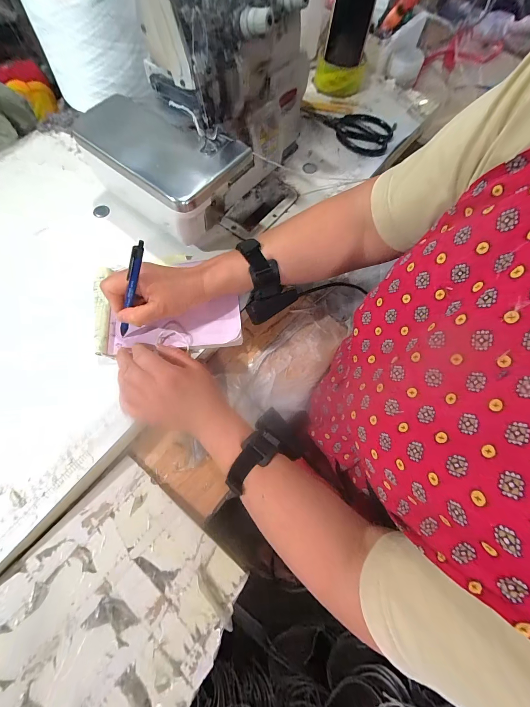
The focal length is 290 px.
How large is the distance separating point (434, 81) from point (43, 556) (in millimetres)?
1293

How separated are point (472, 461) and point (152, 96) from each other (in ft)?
1.817

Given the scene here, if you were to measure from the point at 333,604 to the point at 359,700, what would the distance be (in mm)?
630

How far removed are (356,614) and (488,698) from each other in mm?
99

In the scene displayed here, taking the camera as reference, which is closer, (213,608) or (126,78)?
(213,608)

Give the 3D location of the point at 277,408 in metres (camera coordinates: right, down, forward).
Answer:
(0.015, 0.075, 0.413)

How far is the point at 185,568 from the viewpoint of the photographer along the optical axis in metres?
0.331

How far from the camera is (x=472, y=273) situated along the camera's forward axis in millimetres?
206

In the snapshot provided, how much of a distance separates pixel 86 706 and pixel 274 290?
47.3cm

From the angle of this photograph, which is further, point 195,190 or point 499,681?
point 195,190

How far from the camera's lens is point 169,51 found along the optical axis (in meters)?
0.305

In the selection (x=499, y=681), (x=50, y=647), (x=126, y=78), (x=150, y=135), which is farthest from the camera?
(x=126, y=78)

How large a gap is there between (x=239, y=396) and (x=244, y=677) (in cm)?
77.3

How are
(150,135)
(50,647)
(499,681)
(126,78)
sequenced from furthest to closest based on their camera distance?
(126,78), (150,135), (50,647), (499,681)

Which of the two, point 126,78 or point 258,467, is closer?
point 258,467

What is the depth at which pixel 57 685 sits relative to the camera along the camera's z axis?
278 millimetres

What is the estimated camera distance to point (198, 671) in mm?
297

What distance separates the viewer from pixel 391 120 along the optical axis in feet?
1.880

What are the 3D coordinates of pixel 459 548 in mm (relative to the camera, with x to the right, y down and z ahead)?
(109, 110, 175)

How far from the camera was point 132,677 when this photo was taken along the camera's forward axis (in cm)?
28.7

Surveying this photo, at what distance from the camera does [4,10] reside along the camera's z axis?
995mm

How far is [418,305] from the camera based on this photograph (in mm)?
238

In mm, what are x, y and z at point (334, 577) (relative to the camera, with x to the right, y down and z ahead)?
(58, 193, 261)
